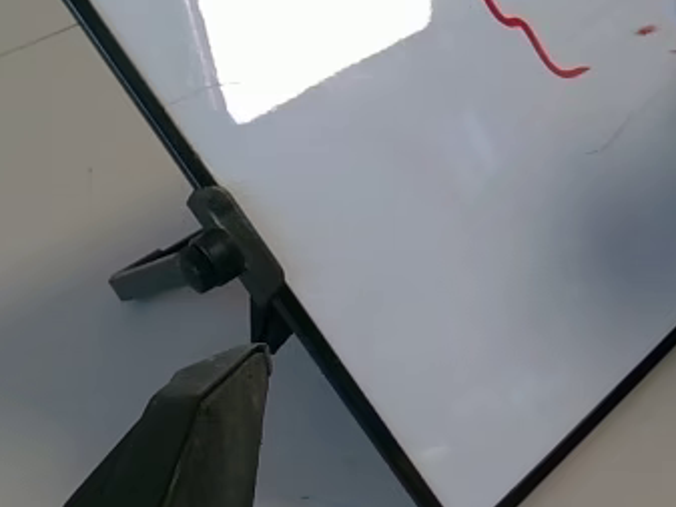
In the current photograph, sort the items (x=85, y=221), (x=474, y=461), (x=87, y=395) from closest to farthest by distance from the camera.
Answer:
(x=474, y=461)
(x=87, y=395)
(x=85, y=221)

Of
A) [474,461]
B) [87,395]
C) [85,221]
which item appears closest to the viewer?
[474,461]

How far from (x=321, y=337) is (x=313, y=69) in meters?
0.042

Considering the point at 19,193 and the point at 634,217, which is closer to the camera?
the point at 634,217

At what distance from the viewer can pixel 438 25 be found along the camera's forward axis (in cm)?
13.9

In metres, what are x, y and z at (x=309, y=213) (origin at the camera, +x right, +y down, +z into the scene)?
(-0.004, -0.006, 0.120)

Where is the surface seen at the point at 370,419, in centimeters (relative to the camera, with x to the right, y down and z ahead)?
(0.5, 2.4, 11.5)

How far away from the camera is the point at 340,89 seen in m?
0.128

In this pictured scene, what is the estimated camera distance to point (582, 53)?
15.2 centimetres

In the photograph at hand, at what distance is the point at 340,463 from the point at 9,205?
113 mm

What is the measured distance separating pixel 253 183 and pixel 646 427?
0.079 metres

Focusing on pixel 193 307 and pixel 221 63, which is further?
pixel 193 307

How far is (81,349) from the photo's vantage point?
0.162 m

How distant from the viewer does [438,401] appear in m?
0.120

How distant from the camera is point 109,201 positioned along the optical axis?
7.81 inches

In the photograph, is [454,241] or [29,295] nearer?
[454,241]

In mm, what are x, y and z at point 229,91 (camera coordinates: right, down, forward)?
(-15, -23, 120)

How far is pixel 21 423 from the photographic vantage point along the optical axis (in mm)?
150

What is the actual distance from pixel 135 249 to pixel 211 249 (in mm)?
80

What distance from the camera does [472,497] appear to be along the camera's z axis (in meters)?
0.118

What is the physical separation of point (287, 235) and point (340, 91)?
0.026 m

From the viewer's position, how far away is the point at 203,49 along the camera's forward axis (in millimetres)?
120

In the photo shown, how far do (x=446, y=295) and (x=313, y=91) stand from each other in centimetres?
3.7
